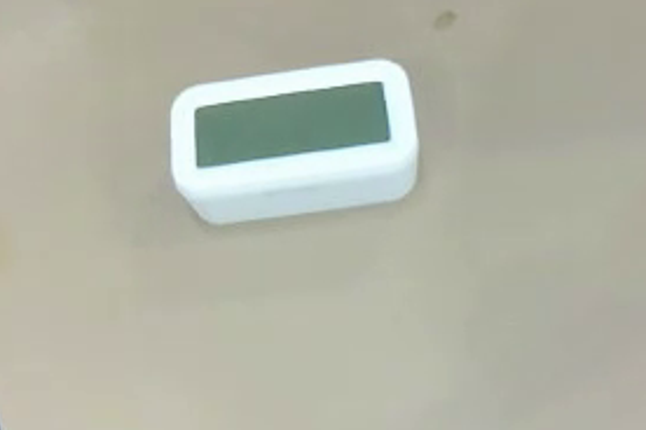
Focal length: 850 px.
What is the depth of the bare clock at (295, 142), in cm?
42.8
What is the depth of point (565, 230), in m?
0.421
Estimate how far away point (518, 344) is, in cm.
40.1
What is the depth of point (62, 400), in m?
0.421
